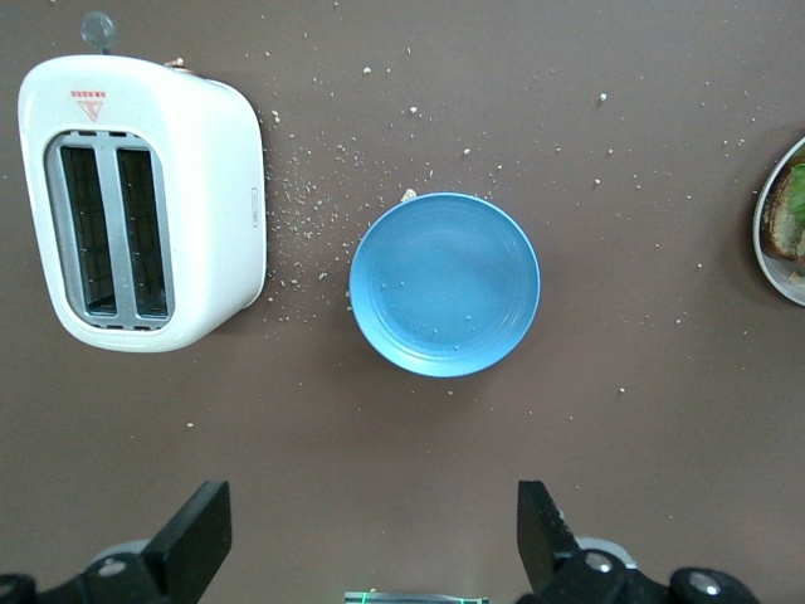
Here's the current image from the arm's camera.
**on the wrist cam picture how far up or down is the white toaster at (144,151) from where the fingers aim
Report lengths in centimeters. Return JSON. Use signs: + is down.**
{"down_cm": -16.1}

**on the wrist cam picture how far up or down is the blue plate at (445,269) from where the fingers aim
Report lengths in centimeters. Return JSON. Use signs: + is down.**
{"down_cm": -7.1}

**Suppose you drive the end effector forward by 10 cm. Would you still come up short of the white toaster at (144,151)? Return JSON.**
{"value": true}

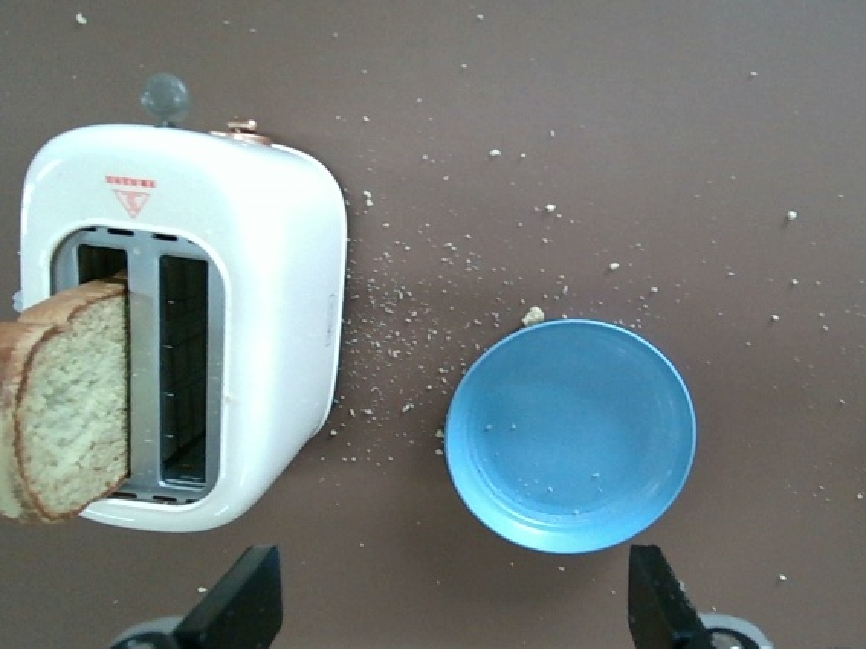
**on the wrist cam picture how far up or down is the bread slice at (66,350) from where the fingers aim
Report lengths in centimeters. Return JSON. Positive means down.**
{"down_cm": -4.6}

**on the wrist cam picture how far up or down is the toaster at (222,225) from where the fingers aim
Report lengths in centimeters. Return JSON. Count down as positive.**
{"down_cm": -10.5}

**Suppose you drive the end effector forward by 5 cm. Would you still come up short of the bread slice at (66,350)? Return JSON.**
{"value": true}

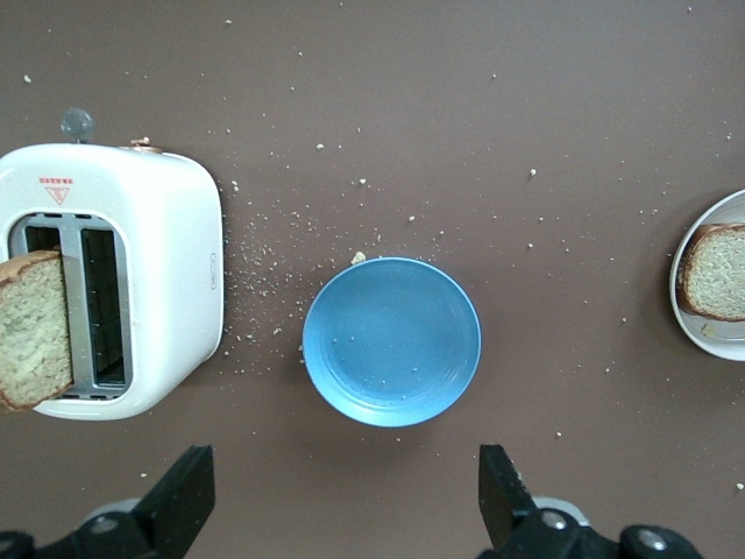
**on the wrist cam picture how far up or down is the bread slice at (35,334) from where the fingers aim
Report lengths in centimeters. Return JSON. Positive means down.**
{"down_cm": -1.1}

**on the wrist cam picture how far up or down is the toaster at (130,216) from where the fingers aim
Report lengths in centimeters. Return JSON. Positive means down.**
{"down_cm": -9.8}

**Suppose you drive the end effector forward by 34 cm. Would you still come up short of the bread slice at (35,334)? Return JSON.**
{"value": false}

